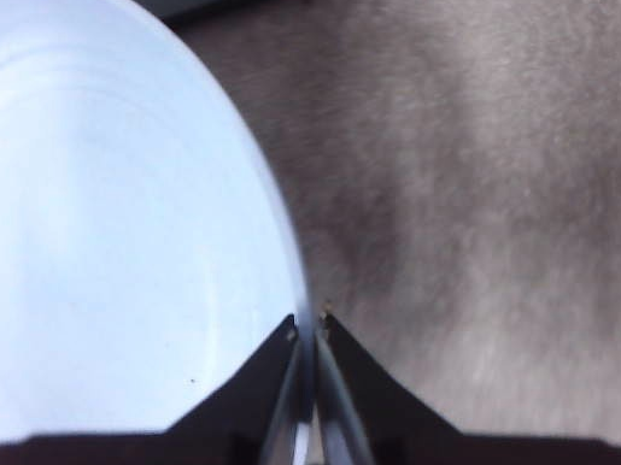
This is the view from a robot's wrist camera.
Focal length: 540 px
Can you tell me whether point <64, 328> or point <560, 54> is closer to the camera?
Point <560, 54>
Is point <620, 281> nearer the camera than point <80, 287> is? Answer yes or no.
Yes
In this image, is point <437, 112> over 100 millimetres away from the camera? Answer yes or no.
Yes
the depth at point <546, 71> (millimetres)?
161 millimetres
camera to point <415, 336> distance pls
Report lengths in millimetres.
183 millimetres
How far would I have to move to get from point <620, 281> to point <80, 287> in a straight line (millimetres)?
166 millimetres
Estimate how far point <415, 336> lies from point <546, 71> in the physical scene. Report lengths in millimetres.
92 millimetres
